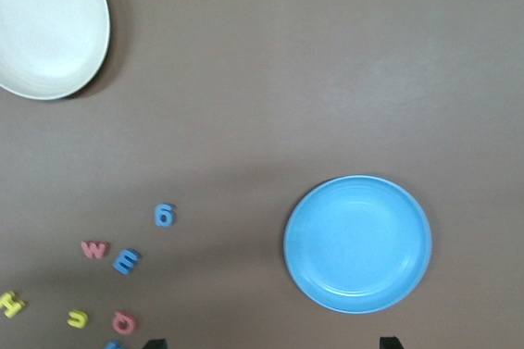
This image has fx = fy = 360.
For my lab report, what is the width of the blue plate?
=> ~19.9 centimeters
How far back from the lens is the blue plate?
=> ~50.8 centimeters
